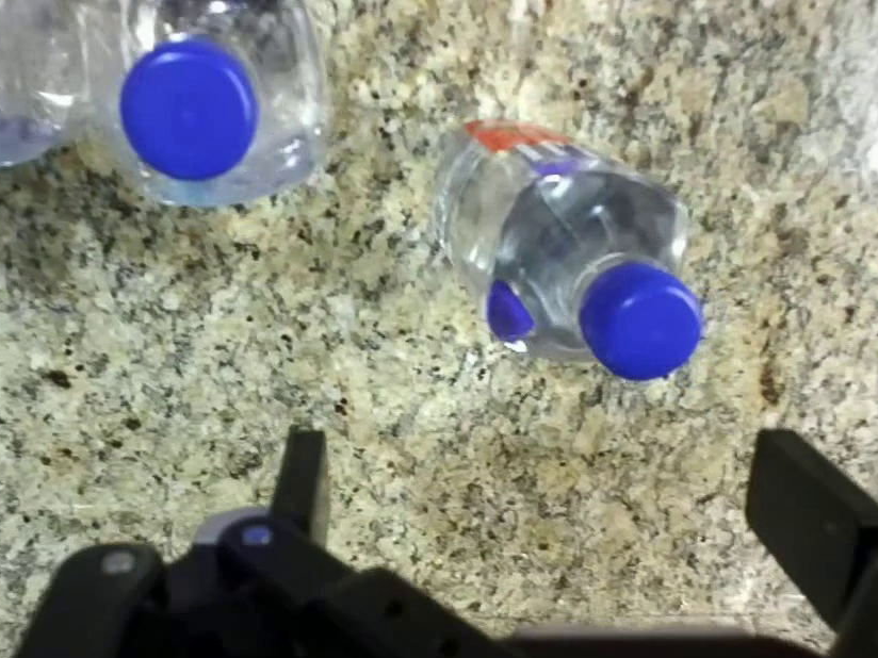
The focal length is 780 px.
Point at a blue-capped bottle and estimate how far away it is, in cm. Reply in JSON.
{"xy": [561, 230], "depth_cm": 23.2}
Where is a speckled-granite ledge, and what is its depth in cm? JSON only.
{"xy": [59, 347], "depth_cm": 37.9}
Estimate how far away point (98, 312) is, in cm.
37.3
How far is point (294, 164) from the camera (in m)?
0.224
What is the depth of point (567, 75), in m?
0.351
